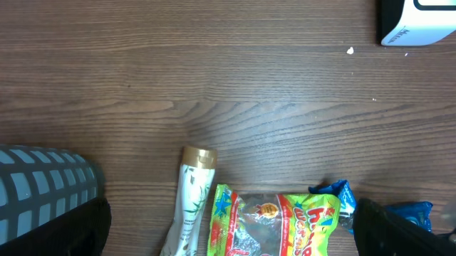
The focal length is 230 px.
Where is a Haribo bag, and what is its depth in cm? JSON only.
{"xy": [265, 225], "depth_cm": 30.6}
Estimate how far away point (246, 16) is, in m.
0.365
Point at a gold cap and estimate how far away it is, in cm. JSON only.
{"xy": [198, 156], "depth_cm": 30.2}
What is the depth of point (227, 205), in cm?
31.0
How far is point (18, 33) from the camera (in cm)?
35.9
